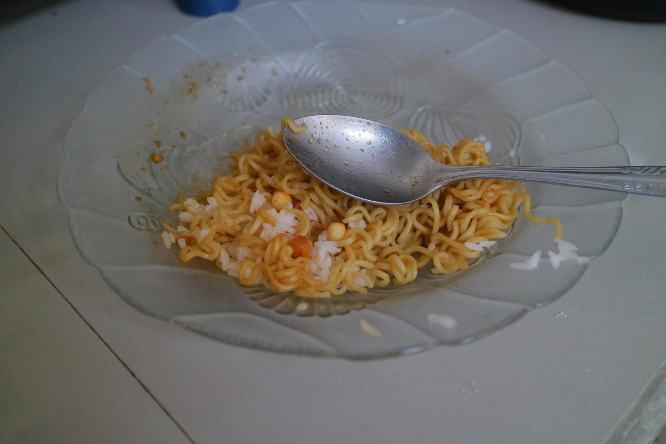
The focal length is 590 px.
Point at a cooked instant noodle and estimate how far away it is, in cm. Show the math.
Position in the image: (338, 225)
Opposite edges: (165, 225), (558, 222)
Size in pixels = sqrt((558 - 165)^2 + (225 - 222)^2) = 393 px
Real size ≈ 14.9 cm
Distance from the camera = focal length * real size / size in pixels = 590 * 14.9 / 393 = 22.4 cm
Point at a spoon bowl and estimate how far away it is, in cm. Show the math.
Position in the image: (364, 158)
Opposite edges: (283, 132), (441, 185)
Size in pixels = sqrt((441 - 283)^2 + (185 - 132)^2) = 167 px
Real size ≈ 6.4 cm
Distance from the camera = focal length * real size / size in pixels = 590 * 6.4 / 167 = 22.6 cm
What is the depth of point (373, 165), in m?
0.227
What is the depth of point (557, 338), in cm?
20.2
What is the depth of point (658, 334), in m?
0.202
